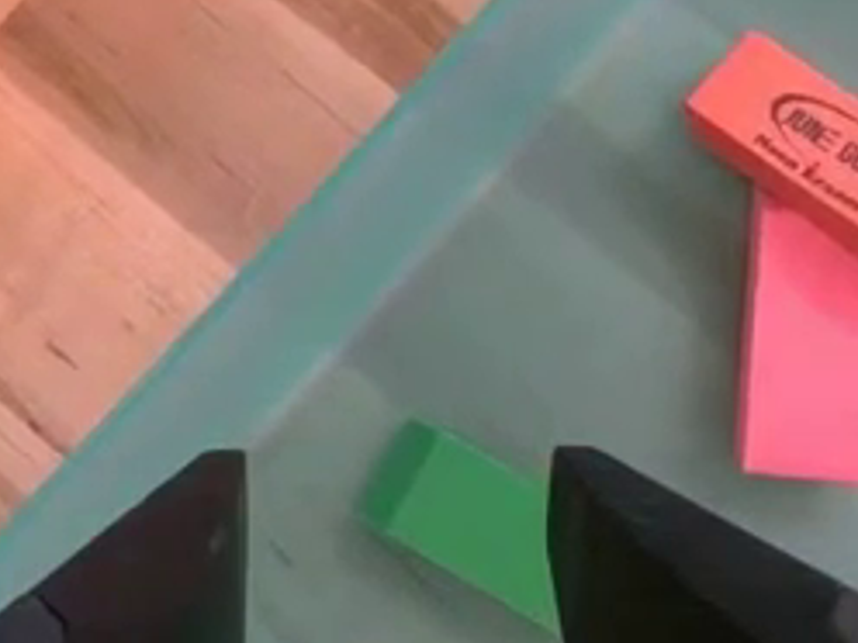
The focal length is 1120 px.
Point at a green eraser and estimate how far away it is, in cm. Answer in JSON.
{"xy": [465, 527], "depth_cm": 18.7}
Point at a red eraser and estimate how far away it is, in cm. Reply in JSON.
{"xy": [849, 164], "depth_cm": 18.2}
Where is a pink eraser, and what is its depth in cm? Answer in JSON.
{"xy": [807, 343], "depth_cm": 18.4}
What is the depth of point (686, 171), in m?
0.198
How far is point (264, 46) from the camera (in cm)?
20.9
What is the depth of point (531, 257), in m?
0.199
